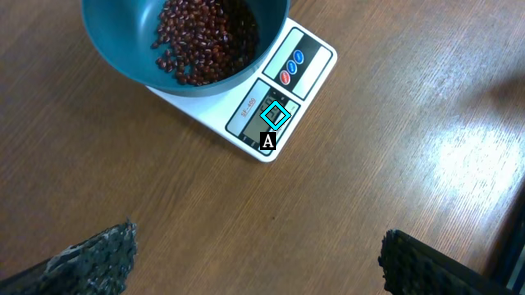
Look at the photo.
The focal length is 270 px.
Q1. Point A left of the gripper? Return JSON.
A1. {"value": false}

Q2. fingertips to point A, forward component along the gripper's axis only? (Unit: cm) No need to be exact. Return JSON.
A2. {"value_cm": 20}

